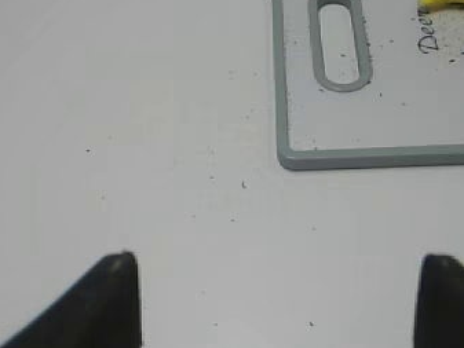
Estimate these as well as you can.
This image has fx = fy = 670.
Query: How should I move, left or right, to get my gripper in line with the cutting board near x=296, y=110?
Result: Right
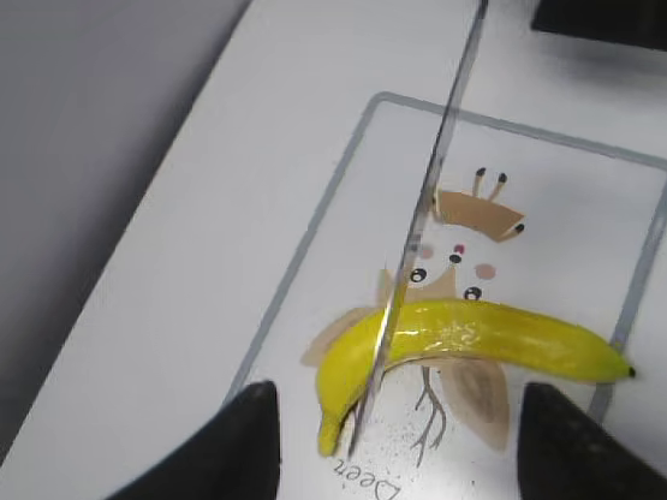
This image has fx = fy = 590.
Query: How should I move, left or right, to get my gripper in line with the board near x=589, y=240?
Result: Right
